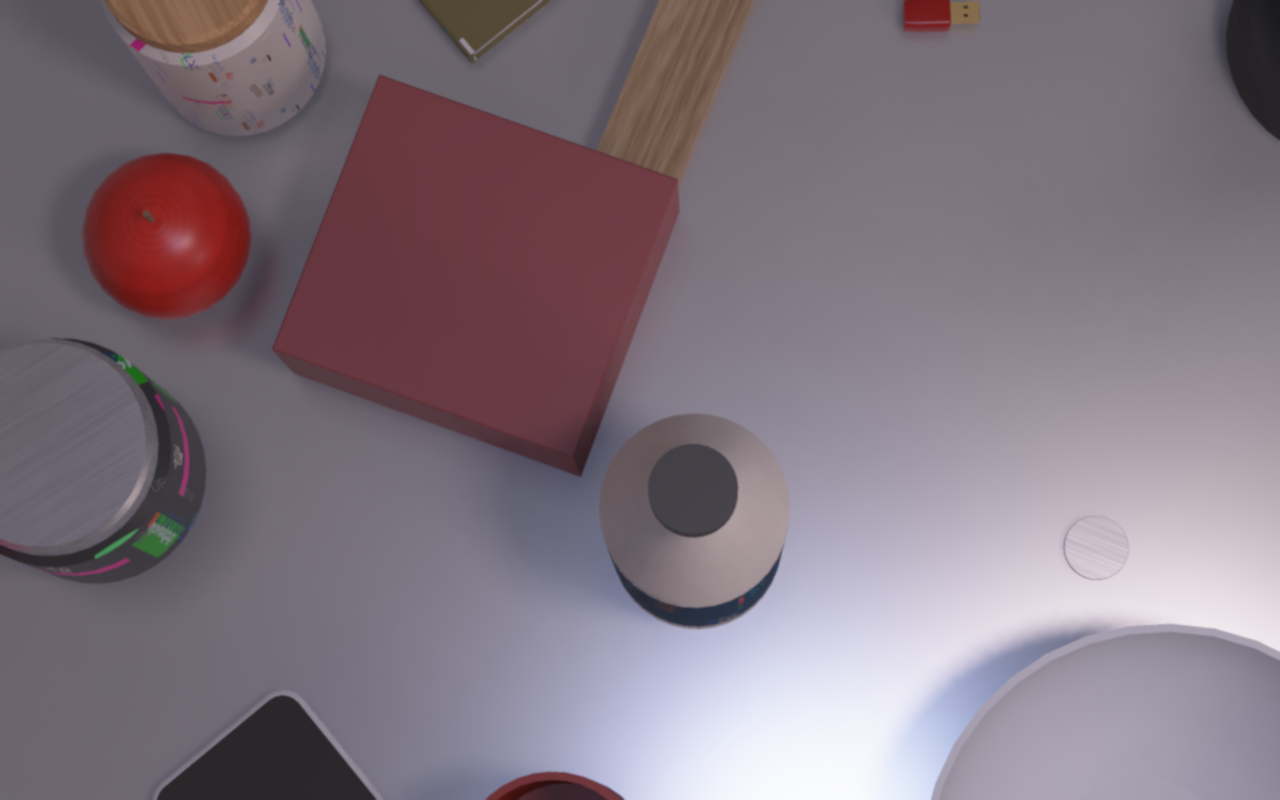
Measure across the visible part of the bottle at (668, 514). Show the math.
Physical size ≈ 6.6 cm
Edge pixels: (600, 498), (784, 542)
Size in the image = sqrt((784 - 600)^2 + (542 - 498)^2) = 189 px
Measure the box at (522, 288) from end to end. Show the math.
Physical size ≈ 12.7 cm
Edge pixels: (323, 217), (634, 329)
Size in the image = sqrt((634 - 323)^2 + (329 - 217)^2) = 331 px
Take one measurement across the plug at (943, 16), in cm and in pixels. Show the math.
Physical size ≈ 3.1 cm
Edge pixels: (903, 16), (979, 16)
Size in the image = 979 - 903 = 76 px
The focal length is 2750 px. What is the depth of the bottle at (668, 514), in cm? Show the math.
Depth = focal length * physical size / size in the image = 2750 * 6.6 / 189 = 96.0 cm
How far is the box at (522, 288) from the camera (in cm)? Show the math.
Depth = focal length * physical size / size in the image = 2750 * 12.7 / 331 = 105.5 cm
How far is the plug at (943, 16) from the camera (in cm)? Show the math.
Depth = focal length * physical size / size in the image = 2750 * 3.1 / 76 = 112.2 cm
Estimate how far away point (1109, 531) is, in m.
1.084
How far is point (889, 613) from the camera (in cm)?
108.3
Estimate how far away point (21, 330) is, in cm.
111.0
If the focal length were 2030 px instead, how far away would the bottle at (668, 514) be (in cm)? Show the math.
Depth = focal length * physical size / size in the image = 2030 * 6.6 / 189 = 70.9 cm
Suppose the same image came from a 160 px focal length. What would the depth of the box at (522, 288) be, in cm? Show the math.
Depth = focal length * physical size / size in the image = 160 * 12.7 / 331 = 6.1 cm
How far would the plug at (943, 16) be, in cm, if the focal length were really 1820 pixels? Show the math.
Depth = focal length * physical size / size in the image = 1820 * 3.1 / 76 = 74.2 cm
